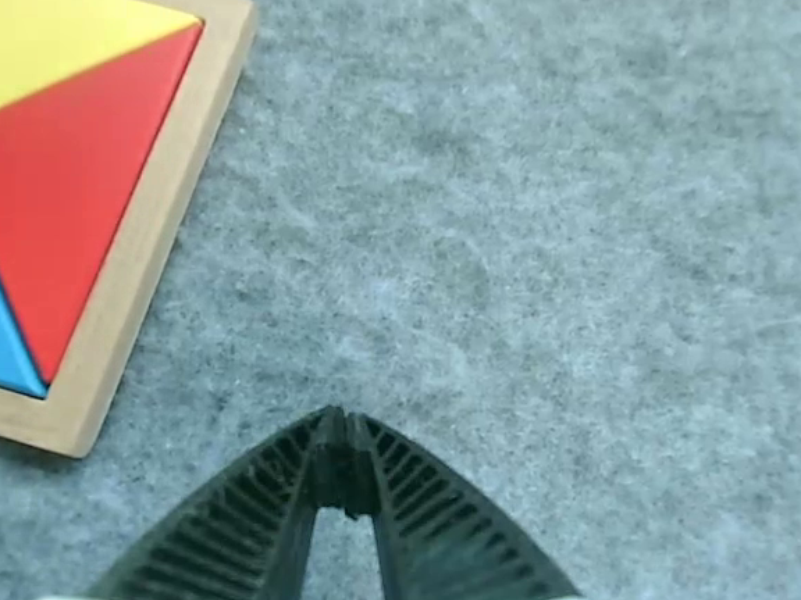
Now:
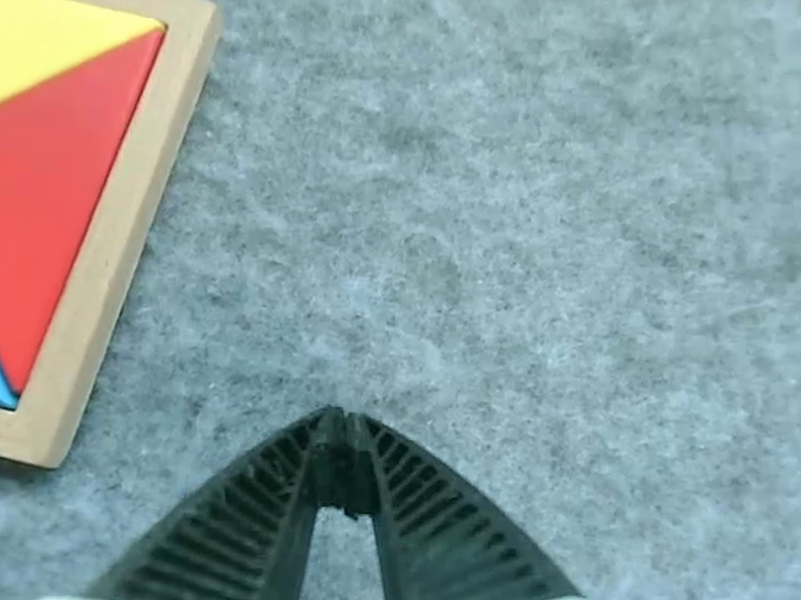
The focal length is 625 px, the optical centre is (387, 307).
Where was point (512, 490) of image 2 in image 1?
[534, 498]
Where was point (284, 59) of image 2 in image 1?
[319, 58]
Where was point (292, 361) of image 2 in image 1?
[318, 361]
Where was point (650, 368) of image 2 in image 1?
[675, 380]
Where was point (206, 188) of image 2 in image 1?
[237, 184]
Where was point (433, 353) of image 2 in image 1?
[459, 357]
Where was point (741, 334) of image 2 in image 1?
[769, 349]
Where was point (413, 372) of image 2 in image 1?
[439, 376]
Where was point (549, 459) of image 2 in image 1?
[573, 467]
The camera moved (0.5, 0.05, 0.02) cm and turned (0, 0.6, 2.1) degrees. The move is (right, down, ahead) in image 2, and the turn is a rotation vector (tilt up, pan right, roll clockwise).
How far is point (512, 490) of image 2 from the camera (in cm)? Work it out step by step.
Same point in image 1: (534, 498)
Lens distortion: small
Corrected for the turn = (534, 498) rotated by (0, -0.6, -2.1) degrees = (534, 492)
Disparity in x = 534 − 512 = 22 px
Pixels from centre = 534 − 387 = 147 px
Depth = (focal length × move right − pixels from centre × move ahead) / disparity = (625 × 0.5 − 147 × 0.02) / 22 = (312.5 − 2.94) / 22 = 309.56 / 22 = 14.1 cm
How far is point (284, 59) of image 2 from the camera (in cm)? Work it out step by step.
Same point in image 1: (319, 58)
Lens distortion: small
Corrected for the turn = (319, 58) rotated by (0, -0.6, -2.1) degrees = (303, 60)
Disparity in x = 303 − 284 = 19 px
Pixels from centre = 303 − 387 = -84 px
Depth = (focal length × move right − pixels from centre × move ahead) / disparity = (625 × 0.5 − (-84) × 0.02) / 19 = (312.5 − (-1.68)) / 19 = 314.18 / 19 = 16.5 cm
